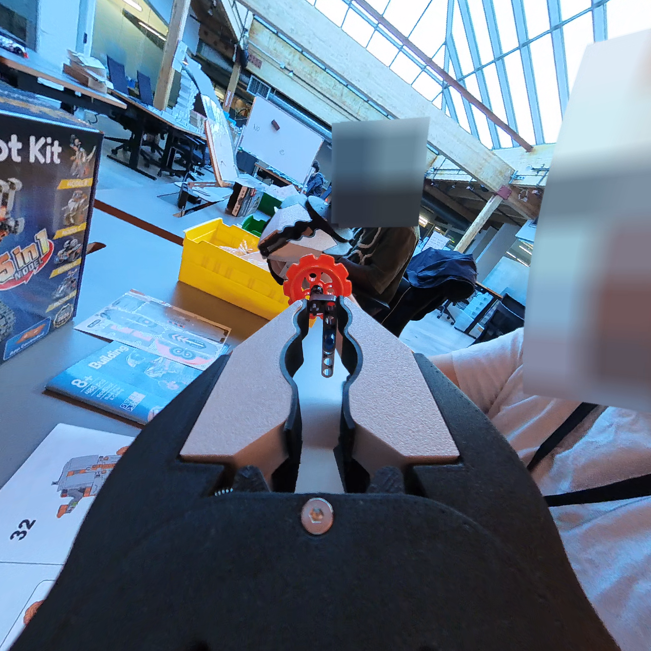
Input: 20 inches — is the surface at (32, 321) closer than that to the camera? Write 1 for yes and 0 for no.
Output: 1
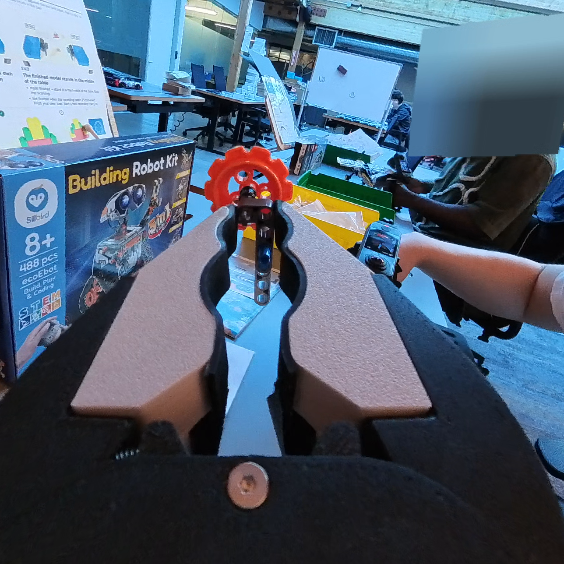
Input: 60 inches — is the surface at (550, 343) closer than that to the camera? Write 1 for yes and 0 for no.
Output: 0
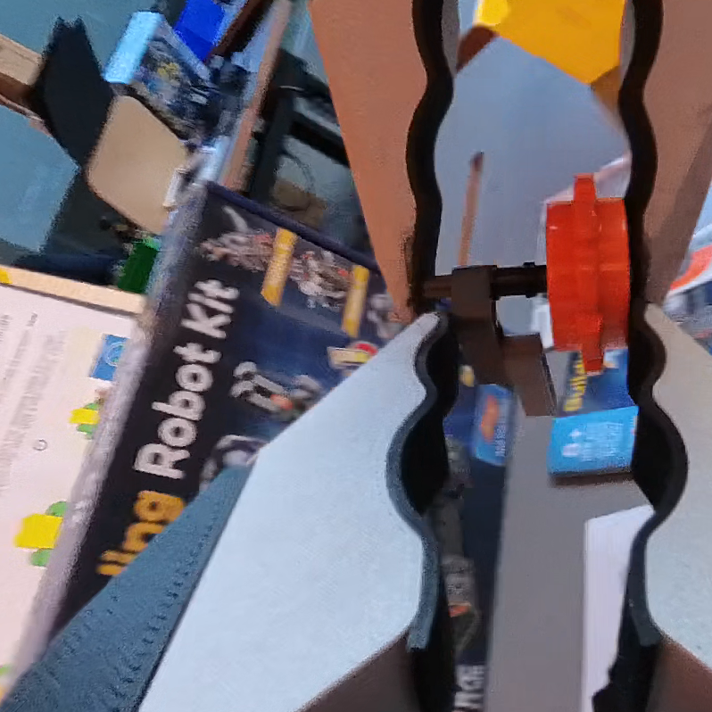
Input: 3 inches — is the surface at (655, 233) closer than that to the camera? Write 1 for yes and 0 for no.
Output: 0
